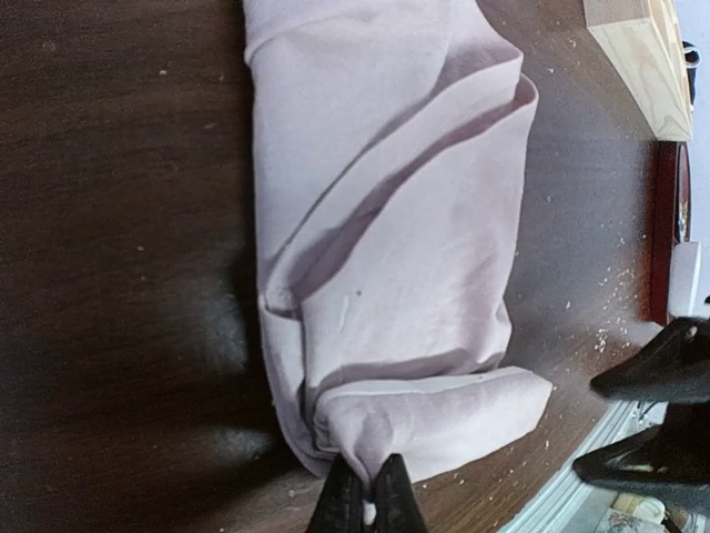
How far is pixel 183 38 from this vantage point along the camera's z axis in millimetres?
65

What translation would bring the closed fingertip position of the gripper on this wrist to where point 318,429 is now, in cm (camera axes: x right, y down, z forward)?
(-1.3, -1.3, -0.2)

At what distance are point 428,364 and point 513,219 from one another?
6.1 cm

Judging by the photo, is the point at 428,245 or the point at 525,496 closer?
the point at 428,245

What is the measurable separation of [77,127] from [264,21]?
4.8cm

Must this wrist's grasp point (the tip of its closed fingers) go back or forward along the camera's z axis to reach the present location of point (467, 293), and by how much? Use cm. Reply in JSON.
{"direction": "forward", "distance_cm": 2.7}

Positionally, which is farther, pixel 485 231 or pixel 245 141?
pixel 485 231

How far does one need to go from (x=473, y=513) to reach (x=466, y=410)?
119mm

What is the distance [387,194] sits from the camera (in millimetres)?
97

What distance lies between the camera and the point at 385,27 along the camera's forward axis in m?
0.09

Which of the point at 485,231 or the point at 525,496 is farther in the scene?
the point at 525,496

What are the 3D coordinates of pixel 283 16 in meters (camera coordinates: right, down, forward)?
(-0.019, -0.062, 0.072)

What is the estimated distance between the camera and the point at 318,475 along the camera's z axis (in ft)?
0.31

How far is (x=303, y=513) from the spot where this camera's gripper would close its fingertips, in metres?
0.03

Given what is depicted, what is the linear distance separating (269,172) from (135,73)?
0.04 metres

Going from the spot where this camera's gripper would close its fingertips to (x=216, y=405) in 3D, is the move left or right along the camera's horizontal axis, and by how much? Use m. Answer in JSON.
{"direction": "left", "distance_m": 0.038}

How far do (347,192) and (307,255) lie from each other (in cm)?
1.9

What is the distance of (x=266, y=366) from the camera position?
3.43 inches

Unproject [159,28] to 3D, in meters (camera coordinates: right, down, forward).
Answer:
(-0.046, -0.055, 0.061)

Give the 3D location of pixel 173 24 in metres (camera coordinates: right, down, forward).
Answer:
(-0.043, -0.057, 0.063)

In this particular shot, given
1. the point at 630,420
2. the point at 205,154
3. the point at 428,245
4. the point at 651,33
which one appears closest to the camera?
the point at 205,154

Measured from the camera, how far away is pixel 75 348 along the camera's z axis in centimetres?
6.2

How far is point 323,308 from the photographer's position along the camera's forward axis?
89 millimetres

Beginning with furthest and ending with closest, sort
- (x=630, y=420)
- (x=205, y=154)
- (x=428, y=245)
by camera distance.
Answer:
(x=630, y=420) > (x=428, y=245) > (x=205, y=154)

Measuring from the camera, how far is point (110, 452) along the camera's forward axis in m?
0.07

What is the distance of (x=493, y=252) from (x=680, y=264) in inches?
17.20

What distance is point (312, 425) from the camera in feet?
0.30
